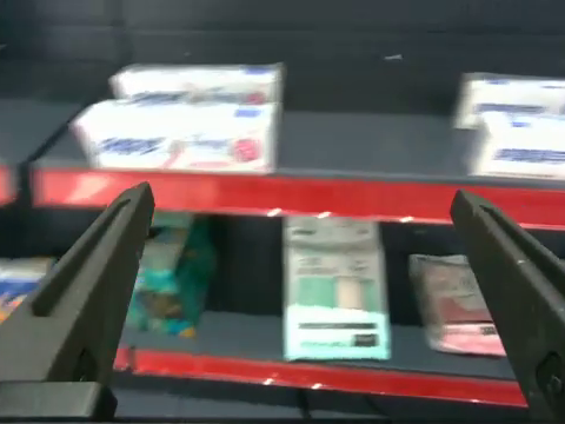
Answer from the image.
Q1. Give me the range from the camera to point (462,345). In mm, please. Just the number.
A1. 663

Q2. What distance separates point (91,61) from the camera? In mm, please. Just the number.
A2. 632

Q3. Find the distance between point (160,50) and the camera. In mm, please. Just the number.
A3. 618

Q4. What's the range from the camera to point (153,391)? In mm, please. Just the number.
A4. 941

